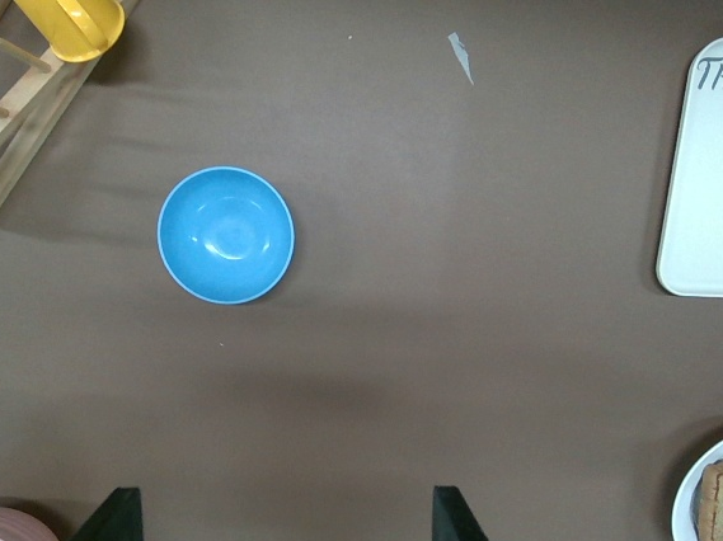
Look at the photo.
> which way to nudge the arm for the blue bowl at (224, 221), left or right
Left
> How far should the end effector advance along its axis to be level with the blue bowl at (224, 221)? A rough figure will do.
0.36 m
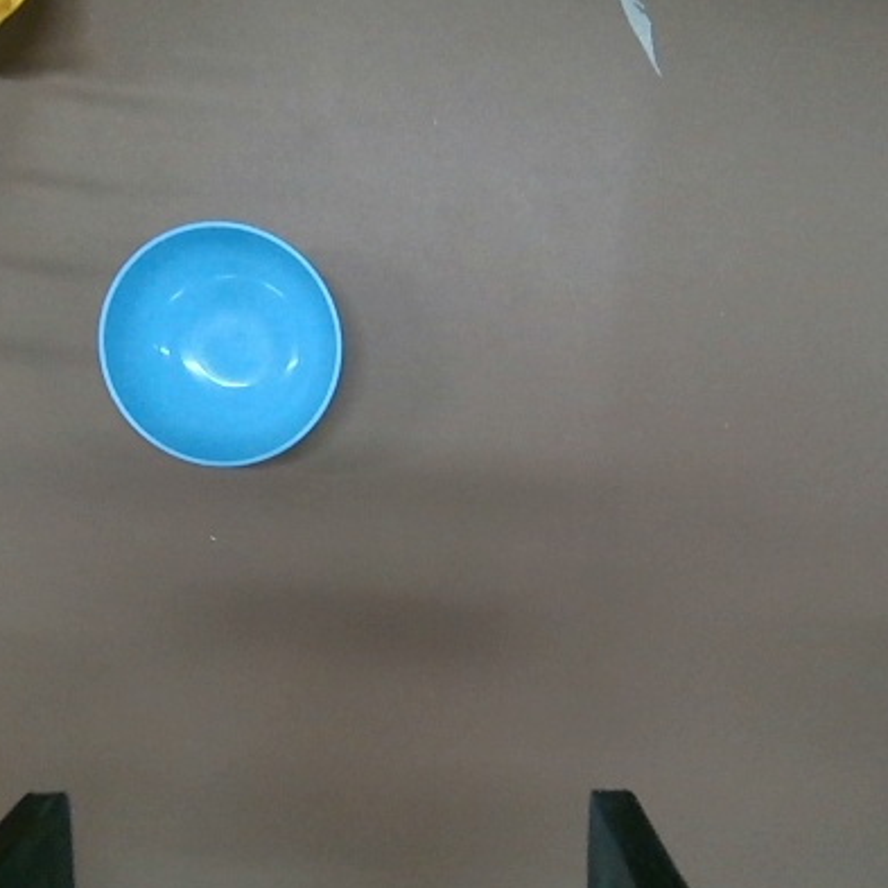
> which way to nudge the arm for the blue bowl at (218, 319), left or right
Left
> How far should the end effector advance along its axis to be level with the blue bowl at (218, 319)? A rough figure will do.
0.36 m
